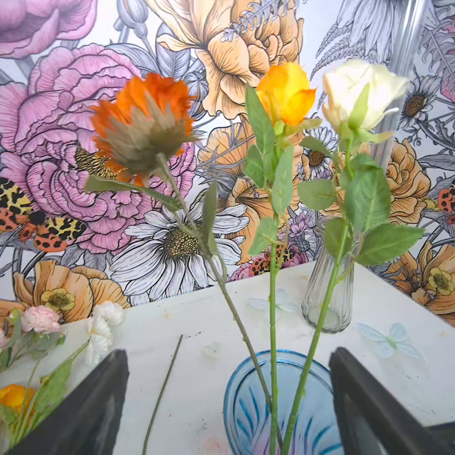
If you faced the camera, which of your ears, right or left, would be farther from the stem at column 300, row 391?
right
Is the stem at column 300, row 391 farther from the right or left edge of the photo?
left
